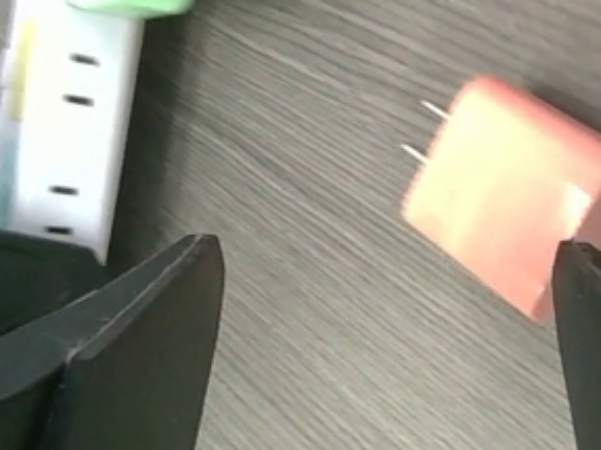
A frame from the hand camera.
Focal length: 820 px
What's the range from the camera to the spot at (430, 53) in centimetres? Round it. 23 cm
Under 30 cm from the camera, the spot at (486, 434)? yes
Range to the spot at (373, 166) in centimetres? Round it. 24 cm
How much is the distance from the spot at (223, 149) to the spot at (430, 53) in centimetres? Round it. 9 cm
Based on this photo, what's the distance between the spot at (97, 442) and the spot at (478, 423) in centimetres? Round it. 14 cm
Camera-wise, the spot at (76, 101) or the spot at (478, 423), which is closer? the spot at (478, 423)
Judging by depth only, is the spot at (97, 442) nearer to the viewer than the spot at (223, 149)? yes
